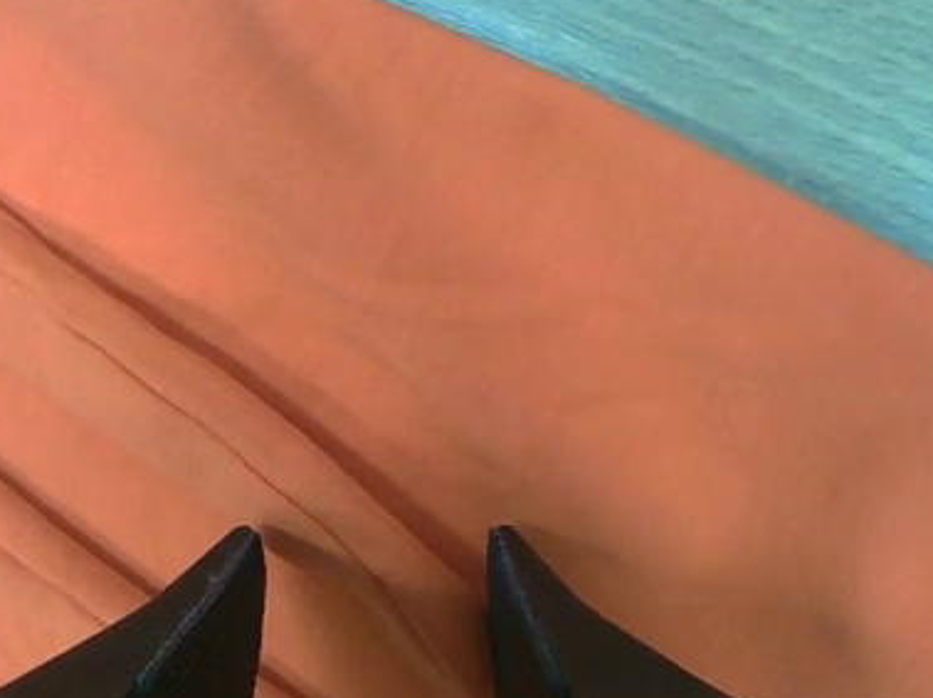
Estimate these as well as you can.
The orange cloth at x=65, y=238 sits 2.8 in from the gripper's fingertips.
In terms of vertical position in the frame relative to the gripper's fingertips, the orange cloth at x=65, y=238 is further up.
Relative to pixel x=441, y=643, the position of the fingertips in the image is higher.
